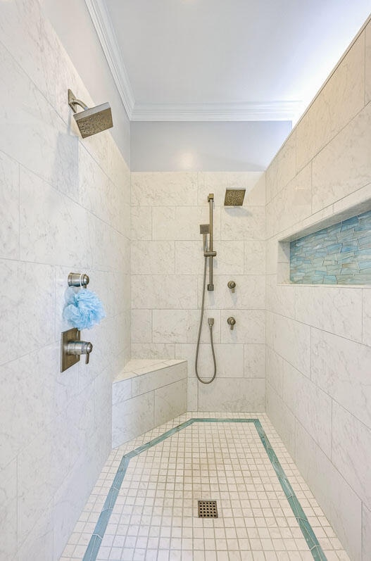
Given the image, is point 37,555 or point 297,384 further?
point 297,384

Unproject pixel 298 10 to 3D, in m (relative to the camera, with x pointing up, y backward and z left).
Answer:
(1.55, -1.68, -0.65)

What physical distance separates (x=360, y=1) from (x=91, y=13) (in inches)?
58.7

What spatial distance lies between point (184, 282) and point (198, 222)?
55cm

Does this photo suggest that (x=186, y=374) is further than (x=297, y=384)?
Yes

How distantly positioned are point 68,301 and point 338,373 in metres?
1.26

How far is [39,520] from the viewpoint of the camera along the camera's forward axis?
105cm

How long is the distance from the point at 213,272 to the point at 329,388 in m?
1.39

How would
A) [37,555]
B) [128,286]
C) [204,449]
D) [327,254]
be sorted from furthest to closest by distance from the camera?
[128,286]
[204,449]
[327,254]
[37,555]

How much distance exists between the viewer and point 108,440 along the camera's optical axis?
1.93 m

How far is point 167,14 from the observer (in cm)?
170

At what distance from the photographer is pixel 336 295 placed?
4.42 feet

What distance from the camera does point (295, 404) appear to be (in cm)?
188

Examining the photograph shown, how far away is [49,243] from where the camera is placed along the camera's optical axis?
1.14 metres

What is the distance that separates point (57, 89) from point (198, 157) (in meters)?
1.61

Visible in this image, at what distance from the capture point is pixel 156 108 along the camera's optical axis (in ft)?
8.39

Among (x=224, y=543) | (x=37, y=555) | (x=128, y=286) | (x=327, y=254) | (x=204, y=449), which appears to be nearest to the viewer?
(x=37, y=555)

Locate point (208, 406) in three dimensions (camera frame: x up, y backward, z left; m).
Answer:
(-1.12, -2.60, -0.21)

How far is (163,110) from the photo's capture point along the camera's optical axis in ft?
8.43

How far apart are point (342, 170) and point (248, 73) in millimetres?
1398

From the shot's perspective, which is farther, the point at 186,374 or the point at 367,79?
the point at 186,374

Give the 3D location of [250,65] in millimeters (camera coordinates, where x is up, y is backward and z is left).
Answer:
(1545, -2096, -470)

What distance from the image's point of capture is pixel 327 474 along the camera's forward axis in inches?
56.2
